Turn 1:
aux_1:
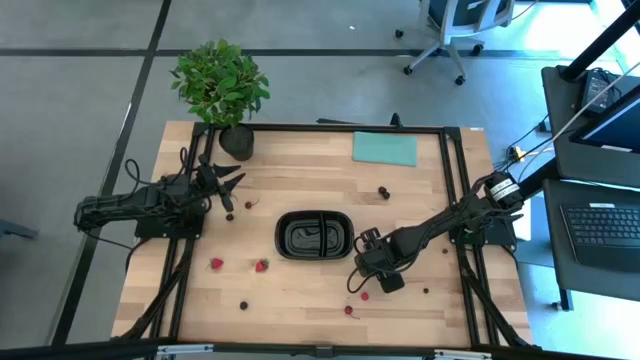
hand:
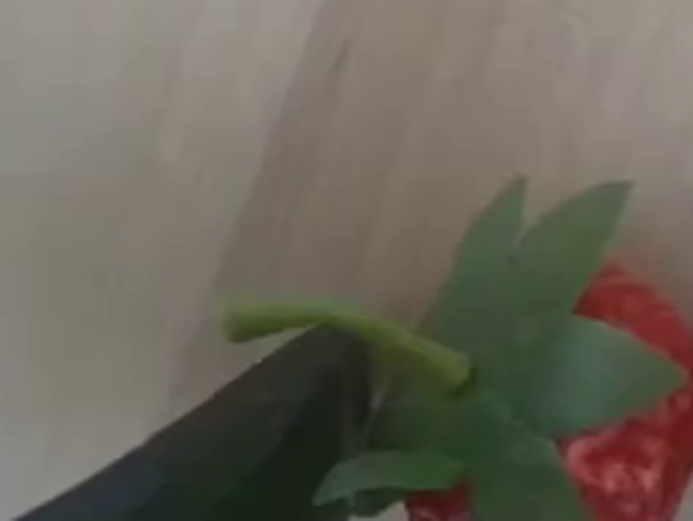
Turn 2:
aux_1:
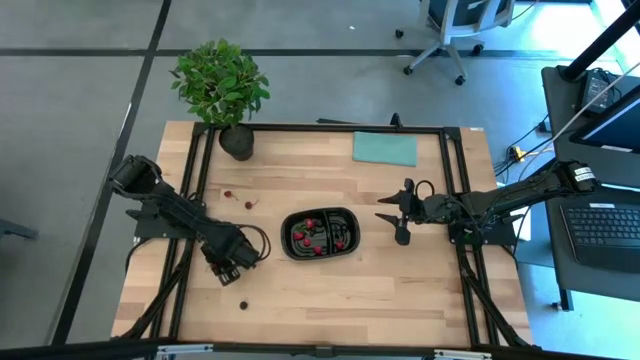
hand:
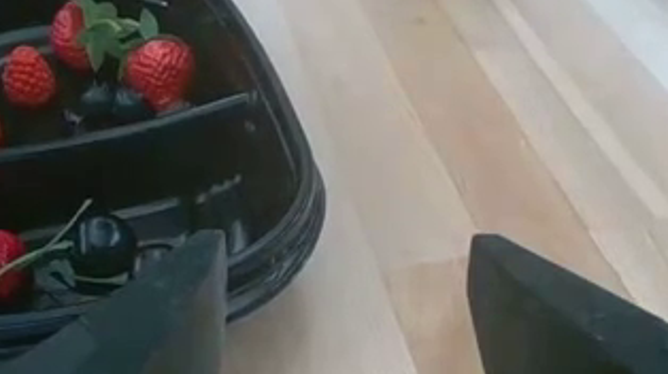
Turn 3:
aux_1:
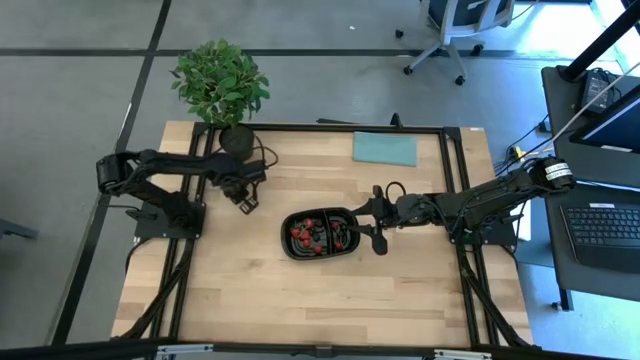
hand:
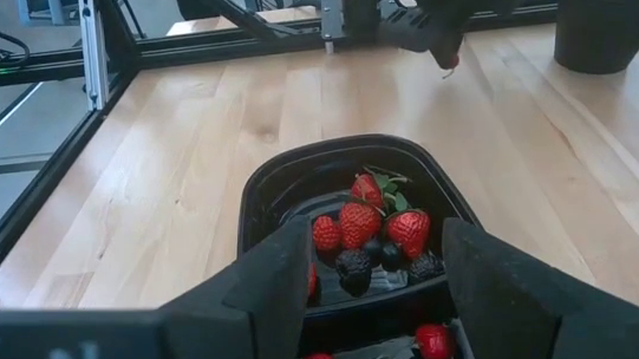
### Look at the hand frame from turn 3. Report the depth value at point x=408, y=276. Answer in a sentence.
The depth is 0.265 meters.

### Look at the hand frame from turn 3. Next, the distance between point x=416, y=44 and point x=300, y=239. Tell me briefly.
Estimated: 0.320 meters.

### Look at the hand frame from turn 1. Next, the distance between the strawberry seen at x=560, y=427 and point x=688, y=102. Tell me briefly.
Roughly 0.038 meters.

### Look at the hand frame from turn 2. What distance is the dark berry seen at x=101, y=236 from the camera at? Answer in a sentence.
It's roughly 0.233 meters from the lens.

